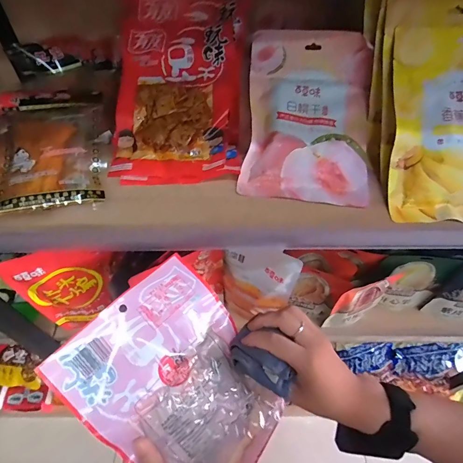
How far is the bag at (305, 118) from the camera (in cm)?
44.7
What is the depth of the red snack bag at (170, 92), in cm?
47.5
